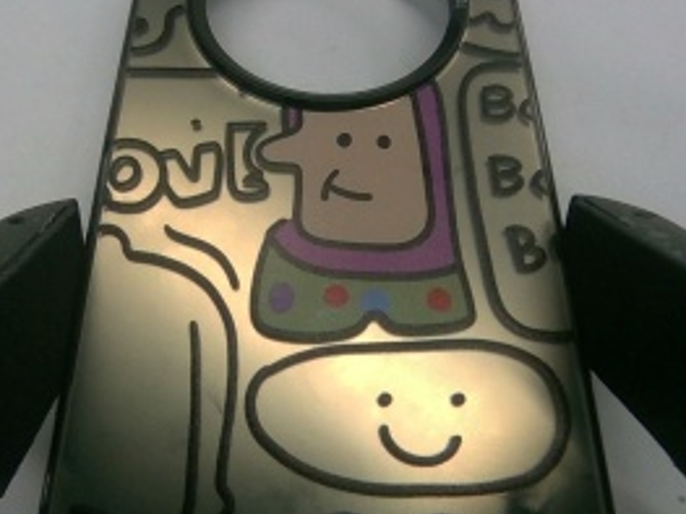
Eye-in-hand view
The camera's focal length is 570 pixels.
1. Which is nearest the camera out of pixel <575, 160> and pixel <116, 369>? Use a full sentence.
Between pixel <575, 160> and pixel <116, 369>, the one more in the foreground is pixel <116, 369>.
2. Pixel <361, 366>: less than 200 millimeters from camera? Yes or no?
yes
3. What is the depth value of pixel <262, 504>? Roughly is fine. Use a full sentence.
Relative to the camera, pixel <262, 504> sits at a depth of 69 millimeters.
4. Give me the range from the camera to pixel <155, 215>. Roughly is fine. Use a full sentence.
The estimated depth of pixel <155, 215> from the camera is 83 millimeters.
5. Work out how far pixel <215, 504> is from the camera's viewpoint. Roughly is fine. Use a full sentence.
In camera coordinates, pixel <215, 504> has a depth of 68 millimeters.
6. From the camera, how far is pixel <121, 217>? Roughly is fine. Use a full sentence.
The range from the camera to pixel <121, 217> is 82 millimeters.
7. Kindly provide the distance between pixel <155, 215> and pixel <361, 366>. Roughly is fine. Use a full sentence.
Measured in 3D, the distance from pixel <155, 215> to pixel <361, 366> is 38 millimeters.
